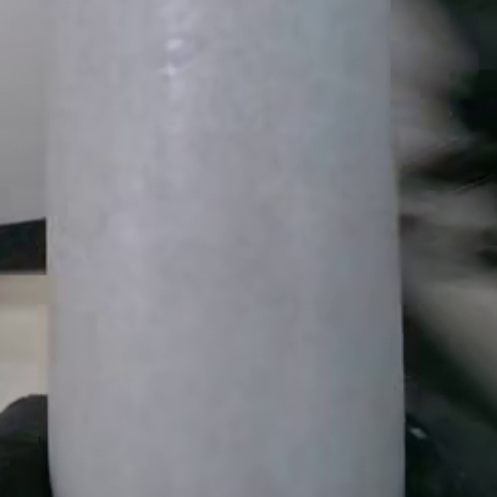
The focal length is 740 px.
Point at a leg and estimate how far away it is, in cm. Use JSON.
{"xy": [220, 334], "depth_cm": 6.0}
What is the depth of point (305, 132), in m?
0.062
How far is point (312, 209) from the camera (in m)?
0.062
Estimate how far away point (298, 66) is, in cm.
6.2
